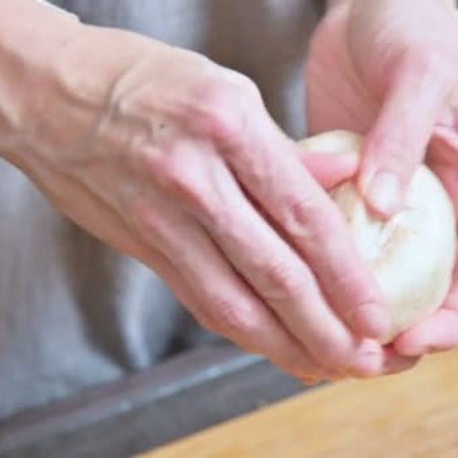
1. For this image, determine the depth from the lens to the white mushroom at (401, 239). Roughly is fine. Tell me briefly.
Its depth is about 59 centimeters.
